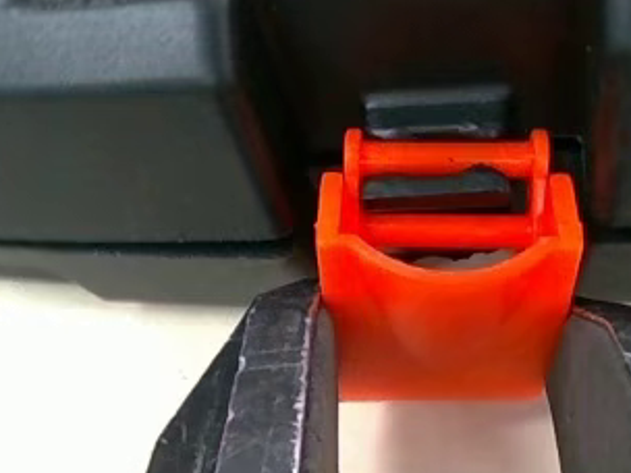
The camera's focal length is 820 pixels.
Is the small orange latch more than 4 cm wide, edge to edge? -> No
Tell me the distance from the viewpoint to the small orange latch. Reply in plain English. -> Judging by eye, the small orange latch is 8.4 cm from the camera.
